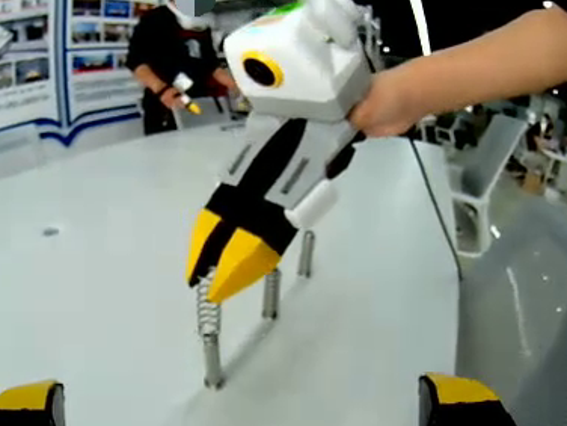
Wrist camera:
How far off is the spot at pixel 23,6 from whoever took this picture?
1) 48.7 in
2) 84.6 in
1
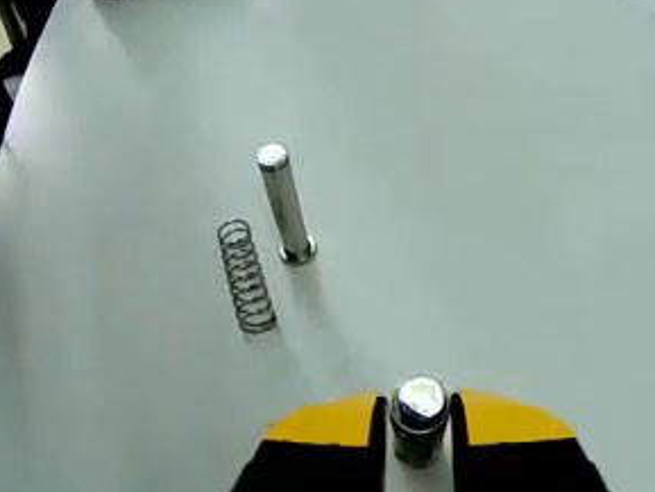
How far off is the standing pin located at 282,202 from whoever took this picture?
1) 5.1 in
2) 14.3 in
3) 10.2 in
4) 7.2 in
4
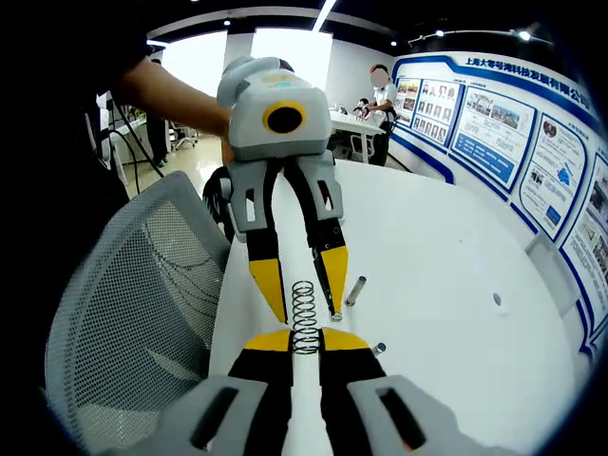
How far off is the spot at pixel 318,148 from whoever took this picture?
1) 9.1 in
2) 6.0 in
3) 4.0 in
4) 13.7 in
2
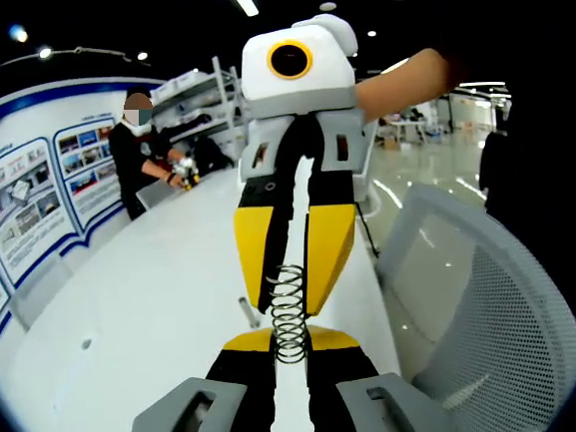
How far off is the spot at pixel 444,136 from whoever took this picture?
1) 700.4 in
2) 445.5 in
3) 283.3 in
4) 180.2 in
4
